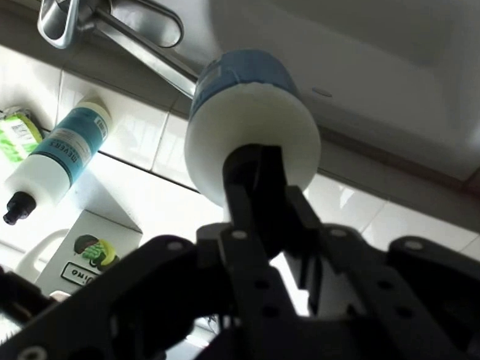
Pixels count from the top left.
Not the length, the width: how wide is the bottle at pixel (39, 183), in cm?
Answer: 5.8 centimetres
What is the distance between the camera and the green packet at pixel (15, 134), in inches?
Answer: 25.6 inches
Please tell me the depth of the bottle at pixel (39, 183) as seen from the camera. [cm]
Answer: 48.6 centimetres
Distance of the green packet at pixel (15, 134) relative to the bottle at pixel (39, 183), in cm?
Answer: 19.6 centimetres
